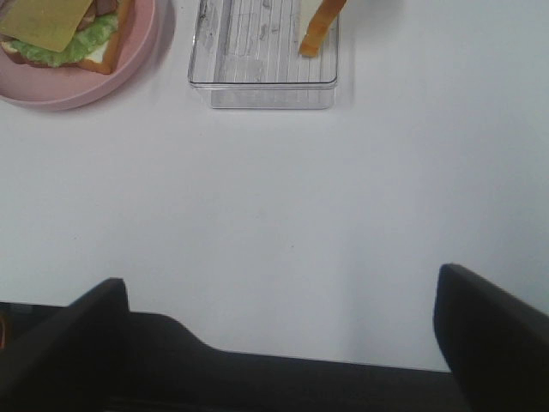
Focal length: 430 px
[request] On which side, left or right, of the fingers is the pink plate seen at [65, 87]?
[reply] left
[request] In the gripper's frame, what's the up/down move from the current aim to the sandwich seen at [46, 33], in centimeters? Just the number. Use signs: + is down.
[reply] -6.4
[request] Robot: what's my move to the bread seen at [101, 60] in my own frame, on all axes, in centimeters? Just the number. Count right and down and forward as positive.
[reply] (-16.1, -4.0, +33.9)
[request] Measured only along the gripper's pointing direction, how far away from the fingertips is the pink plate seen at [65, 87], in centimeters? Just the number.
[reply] 34.5
